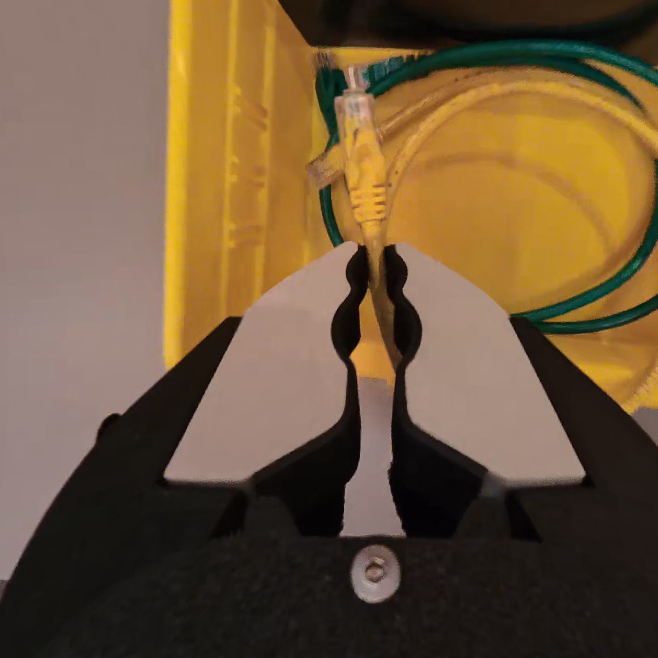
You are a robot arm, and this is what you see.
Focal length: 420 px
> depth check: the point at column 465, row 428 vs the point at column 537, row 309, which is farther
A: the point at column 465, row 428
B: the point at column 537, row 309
B
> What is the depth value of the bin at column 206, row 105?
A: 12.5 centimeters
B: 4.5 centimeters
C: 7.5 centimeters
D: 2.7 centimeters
A
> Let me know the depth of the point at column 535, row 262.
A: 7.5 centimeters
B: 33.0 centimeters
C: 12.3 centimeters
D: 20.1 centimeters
D
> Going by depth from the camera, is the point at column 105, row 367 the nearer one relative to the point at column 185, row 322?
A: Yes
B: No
B
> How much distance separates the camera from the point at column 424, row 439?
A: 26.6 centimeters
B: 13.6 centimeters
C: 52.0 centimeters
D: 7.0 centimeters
D
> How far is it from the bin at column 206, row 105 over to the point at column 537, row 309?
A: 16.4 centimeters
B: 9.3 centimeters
A
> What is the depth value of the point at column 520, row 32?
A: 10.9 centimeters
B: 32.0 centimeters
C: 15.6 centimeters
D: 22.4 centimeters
C
